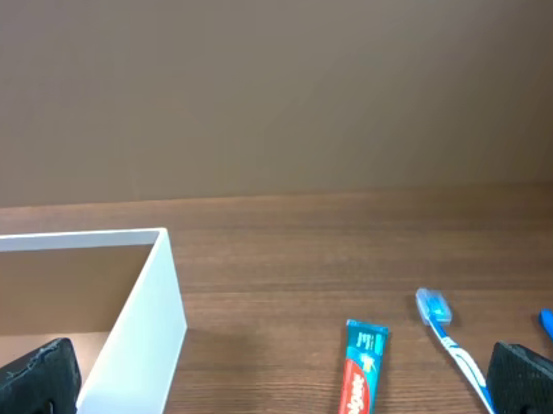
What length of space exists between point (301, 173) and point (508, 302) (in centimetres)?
32.5

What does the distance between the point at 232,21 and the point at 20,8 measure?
25.4 cm

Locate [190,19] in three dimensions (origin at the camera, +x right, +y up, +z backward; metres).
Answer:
(-0.104, 0.230, -0.524)

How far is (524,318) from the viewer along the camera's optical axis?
0.363m

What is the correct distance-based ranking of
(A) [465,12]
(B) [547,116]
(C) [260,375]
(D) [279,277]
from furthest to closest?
(B) [547,116]
(A) [465,12]
(D) [279,277]
(C) [260,375]

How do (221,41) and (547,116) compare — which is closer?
(221,41)

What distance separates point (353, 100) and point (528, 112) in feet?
0.804

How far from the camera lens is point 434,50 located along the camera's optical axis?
53.7cm

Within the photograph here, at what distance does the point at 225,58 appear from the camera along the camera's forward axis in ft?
1.791

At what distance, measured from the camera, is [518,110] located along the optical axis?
1.874 feet

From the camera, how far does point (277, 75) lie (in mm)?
556

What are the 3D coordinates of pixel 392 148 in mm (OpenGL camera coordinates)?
(165, 83, -600)

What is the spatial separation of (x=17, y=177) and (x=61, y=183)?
0.061 m

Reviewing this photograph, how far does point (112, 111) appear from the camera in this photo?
581 millimetres

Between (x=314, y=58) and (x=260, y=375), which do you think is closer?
(x=260, y=375)

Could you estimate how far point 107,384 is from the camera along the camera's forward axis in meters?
0.227

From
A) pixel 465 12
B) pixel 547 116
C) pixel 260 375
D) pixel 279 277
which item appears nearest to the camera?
pixel 260 375

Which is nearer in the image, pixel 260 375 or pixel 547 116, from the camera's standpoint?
pixel 260 375

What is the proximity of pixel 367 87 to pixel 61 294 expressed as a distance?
0.427 meters

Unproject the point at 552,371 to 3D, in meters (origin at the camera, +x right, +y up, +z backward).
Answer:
(0.049, -0.029, -0.074)

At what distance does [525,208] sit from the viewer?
0.543 meters

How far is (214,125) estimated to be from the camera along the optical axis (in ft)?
1.929

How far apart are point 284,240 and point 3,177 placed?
1.405 feet
